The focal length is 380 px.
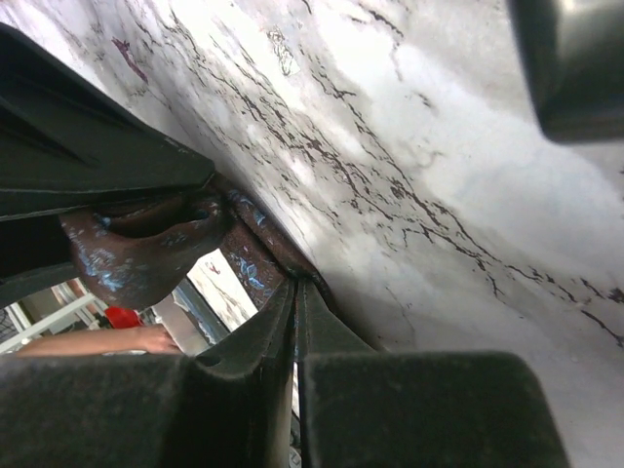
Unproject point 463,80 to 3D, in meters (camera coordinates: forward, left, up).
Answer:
(0.062, -0.024, 0.026)

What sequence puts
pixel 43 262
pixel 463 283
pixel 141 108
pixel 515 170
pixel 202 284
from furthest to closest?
pixel 202 284 → pixel 141 108 → pixel 43 262 → pixel 463 283 → pixel 515 170

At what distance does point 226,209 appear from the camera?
145 millimetres

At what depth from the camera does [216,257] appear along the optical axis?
0.764 ft

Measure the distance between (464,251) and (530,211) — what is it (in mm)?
19

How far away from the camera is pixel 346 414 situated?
31mm

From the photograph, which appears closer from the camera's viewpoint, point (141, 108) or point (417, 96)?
point (417, 96)

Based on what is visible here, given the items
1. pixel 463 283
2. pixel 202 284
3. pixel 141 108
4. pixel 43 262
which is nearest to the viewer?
pixel 463 283

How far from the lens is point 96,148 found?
12.3 centimetres

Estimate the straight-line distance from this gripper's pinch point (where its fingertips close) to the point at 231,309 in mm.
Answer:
147

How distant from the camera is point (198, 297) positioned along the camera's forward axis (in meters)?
0.368

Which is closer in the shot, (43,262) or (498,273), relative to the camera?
(498,273)

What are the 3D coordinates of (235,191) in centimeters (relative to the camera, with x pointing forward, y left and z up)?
(14.6, 3.0, 1.7)

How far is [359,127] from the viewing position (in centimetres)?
8.6

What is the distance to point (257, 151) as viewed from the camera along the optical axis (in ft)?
0.411

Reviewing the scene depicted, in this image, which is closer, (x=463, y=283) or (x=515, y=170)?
(x=515, y=170)

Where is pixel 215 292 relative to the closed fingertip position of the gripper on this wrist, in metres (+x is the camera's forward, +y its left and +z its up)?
(0.138, 0.068, -0.022)

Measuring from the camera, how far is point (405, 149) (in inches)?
3.12

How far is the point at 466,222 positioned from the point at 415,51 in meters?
0.034

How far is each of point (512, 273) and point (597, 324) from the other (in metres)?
0.016

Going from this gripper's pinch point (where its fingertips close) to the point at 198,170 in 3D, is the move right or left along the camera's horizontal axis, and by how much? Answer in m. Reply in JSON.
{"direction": "left", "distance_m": 0.035}

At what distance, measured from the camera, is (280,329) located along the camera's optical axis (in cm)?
9.4

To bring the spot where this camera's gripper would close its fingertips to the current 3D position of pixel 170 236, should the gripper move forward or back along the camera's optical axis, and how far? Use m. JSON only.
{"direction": "back", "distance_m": 0.027}

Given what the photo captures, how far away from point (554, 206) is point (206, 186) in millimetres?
113

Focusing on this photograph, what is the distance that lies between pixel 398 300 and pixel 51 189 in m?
0.105

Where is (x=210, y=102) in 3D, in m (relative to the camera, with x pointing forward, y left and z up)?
(0.133, 0.036, 0.046)
